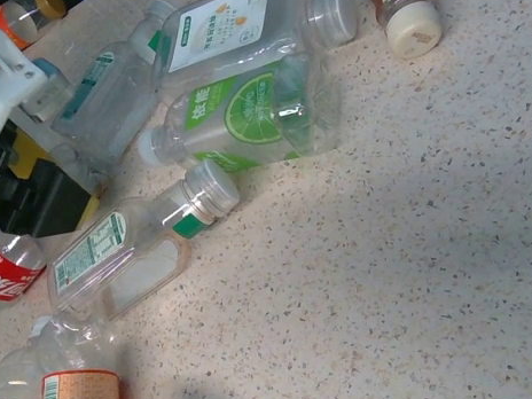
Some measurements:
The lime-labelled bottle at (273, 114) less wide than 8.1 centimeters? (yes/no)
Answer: Yes
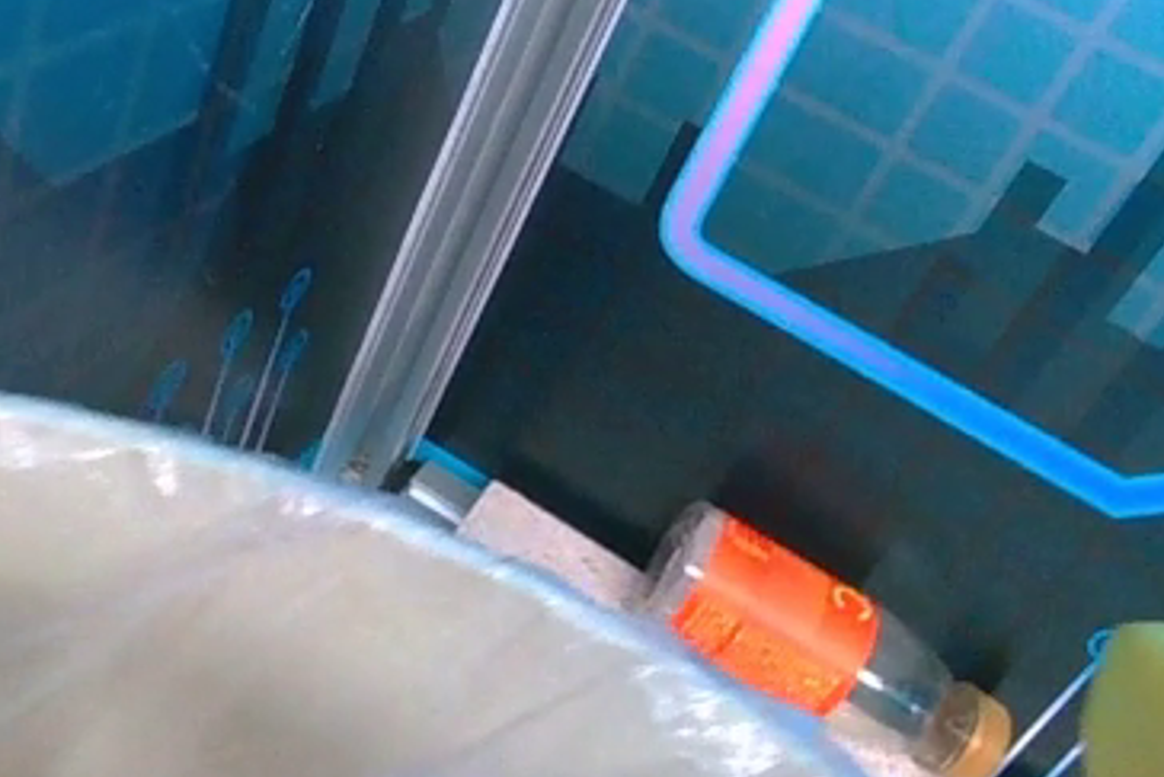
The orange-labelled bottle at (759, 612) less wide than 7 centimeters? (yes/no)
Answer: Yes
